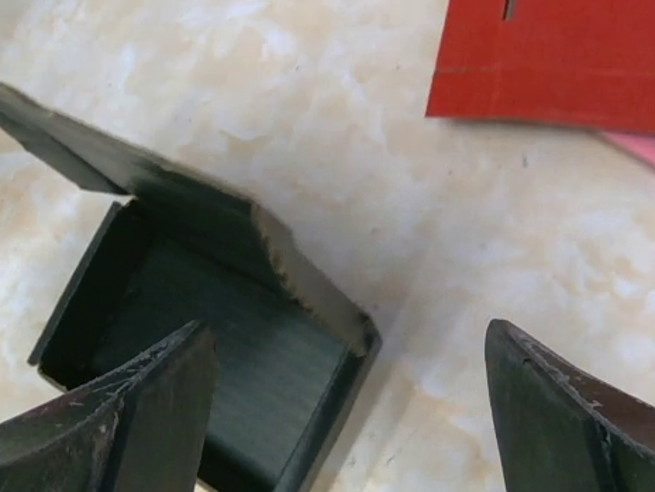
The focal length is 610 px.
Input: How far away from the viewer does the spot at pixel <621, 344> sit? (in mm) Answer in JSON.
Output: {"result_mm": 212}
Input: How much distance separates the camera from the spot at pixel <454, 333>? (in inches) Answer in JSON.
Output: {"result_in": 9.2}
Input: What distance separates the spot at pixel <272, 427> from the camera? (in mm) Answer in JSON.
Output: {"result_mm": 248}
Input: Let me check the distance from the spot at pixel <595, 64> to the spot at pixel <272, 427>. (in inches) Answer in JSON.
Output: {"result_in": 7.5}
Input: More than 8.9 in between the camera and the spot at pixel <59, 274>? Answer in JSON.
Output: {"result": true}
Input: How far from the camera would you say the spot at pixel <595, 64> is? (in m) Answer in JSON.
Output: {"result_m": 0.227}
